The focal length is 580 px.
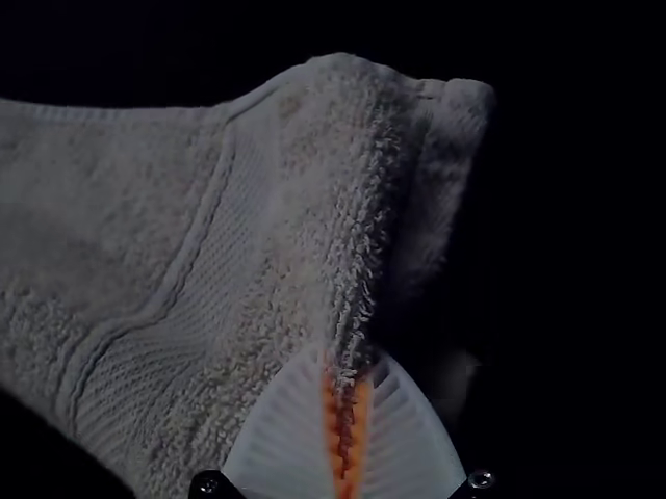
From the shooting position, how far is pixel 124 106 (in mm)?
218

